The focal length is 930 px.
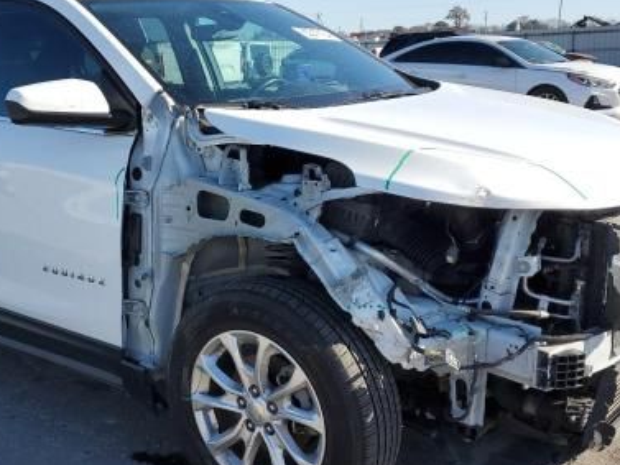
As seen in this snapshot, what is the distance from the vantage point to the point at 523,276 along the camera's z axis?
118 inches

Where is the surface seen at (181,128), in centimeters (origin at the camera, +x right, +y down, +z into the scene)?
(-47, -38, 340)

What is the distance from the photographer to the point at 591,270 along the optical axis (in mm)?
3018

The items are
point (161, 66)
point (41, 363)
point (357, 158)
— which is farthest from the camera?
point (41, 363)

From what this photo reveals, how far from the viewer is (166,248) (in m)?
3.44

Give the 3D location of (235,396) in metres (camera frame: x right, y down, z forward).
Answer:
(-0.26, 0.58, 3.29)

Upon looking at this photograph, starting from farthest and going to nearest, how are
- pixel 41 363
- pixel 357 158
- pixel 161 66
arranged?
pixel 41 363 → pixel 161 66 → pixel 357 158

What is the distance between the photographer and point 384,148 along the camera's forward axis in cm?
303

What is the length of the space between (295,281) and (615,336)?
1054 millimetres

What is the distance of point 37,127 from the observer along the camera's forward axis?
3.74m

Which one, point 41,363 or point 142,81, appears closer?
point 142,81

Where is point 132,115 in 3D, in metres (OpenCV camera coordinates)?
(-0.67, -0.44, 3.47)

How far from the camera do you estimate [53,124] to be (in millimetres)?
3510

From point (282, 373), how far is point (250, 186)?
67cm

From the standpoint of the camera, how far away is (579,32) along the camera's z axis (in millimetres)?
48051

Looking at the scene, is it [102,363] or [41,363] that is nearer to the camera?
[102,363]

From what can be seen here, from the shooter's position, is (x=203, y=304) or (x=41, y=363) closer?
(x=203, y=304)

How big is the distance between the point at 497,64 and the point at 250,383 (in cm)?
1370

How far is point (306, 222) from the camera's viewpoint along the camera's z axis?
3119mm

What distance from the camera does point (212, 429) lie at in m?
3.39

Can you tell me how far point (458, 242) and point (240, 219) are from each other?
75cm

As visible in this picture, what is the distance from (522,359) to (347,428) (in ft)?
1.91

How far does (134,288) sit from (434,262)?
1.16 metres
